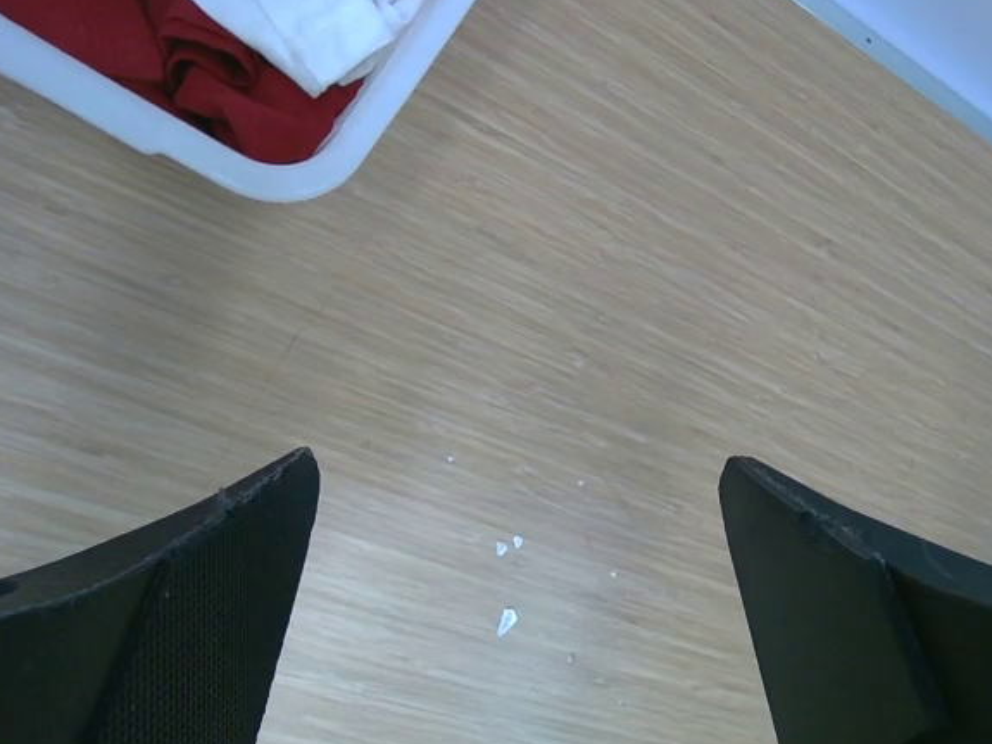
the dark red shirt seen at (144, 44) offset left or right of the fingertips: left: 159mm
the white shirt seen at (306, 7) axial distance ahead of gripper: 215mm
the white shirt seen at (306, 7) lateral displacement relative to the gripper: left: 91mm
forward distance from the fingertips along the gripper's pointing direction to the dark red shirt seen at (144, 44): 206mm
